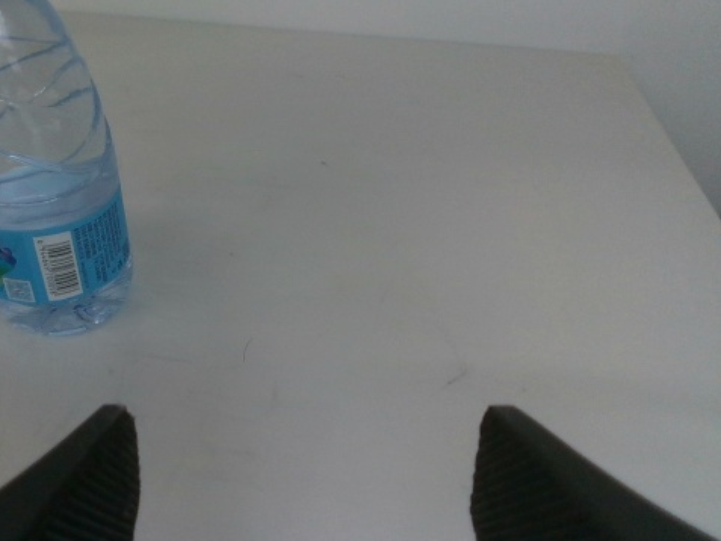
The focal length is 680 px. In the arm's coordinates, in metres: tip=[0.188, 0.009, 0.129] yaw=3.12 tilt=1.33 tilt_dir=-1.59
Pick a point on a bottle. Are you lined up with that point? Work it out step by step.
Bottle: pixel (34, 177)
Going straight down, the gripper lands: below the picture
Error right in the picture ~ -0.093 m
Error up in the picture ~ 0.142 m
Picture right, in the arm's axes = (cos(yaw), sin(yaw)) = (cos(3.12), sin(3.12)) = (-1.000, 0.022)
Picture up, in the arm's axes = (-sin(yaw), cos(yaw)) = (-0.022, -1.000)
Move = error right * picture right + error up * picture up = -0.093 * (-1.000, 0.022) + 0.142 * (-0.022, -1.000) = (0.090, -0.144) m
Target = tip + move = (0.188, 0.009) + (0.090, -0.144) = (0.278, -0.135) m
Length of the move = sqrt(0.090**2 + (-0.144)**2) = 0.170 m
Lined up (within 0.02 m)? 0.170 >= 0.02, so no
